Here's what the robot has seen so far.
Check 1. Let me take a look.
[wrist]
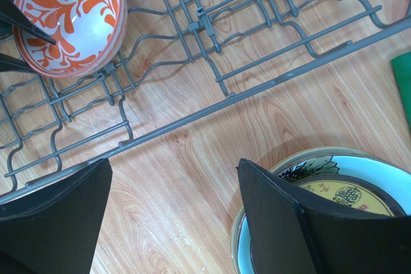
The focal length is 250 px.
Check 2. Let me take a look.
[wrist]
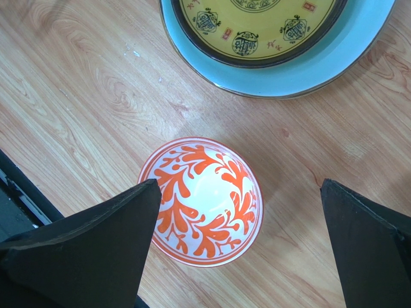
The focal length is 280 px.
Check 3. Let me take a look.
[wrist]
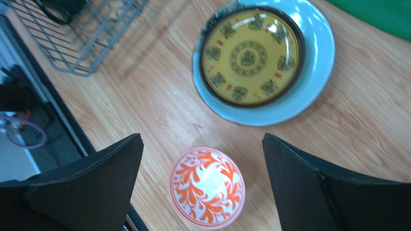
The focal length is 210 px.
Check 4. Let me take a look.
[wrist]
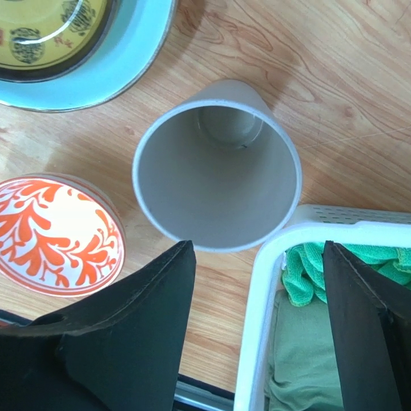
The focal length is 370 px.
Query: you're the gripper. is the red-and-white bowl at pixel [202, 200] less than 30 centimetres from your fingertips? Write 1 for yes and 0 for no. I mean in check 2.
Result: 1
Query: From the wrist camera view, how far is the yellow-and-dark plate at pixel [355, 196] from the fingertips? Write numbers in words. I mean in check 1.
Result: twenty-one centimetres
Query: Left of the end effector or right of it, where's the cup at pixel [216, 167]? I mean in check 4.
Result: left
